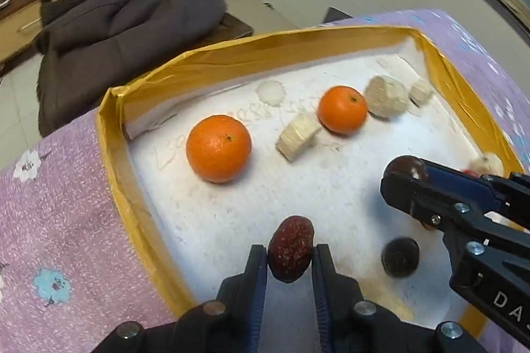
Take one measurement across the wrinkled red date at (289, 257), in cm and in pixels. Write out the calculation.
Physical size ≈ 3.0 cm
Endpoints: (289, 283), (291, 215)
Size in pixels = √((291 - 289)² + (283 - 215)²) = 68 px
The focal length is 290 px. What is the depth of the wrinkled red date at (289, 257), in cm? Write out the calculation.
Distance = focal length · physical size / size in pixels = 290 · 3.0 / 68 = 12.8 cm
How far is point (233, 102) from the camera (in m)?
0.184
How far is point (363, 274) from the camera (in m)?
0.164
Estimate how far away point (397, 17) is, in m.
0.371
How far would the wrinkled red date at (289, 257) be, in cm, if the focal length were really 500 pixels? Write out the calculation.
Distance = focal length · physical size / size in pixels = 500 · 3.0 / 68 = 22.1 cm
